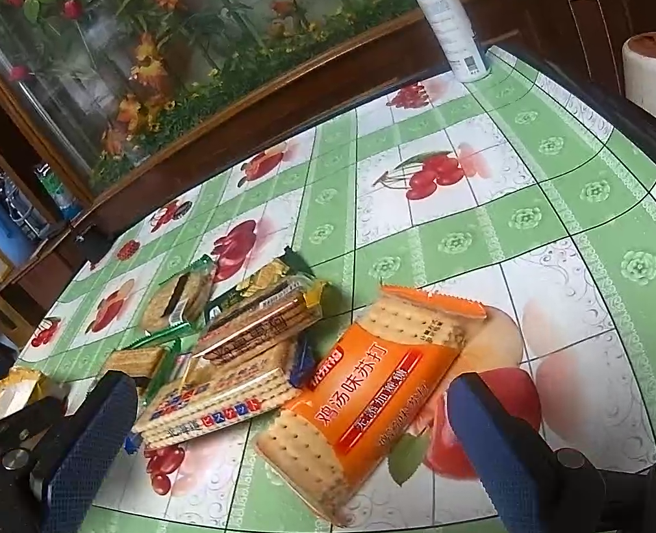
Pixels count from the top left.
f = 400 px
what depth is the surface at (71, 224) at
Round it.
137 cm
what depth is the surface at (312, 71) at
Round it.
106 cm
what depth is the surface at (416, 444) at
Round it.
16 cm
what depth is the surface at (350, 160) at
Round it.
40 cm
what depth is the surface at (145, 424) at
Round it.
20 cm
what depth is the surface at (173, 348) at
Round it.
29 cm
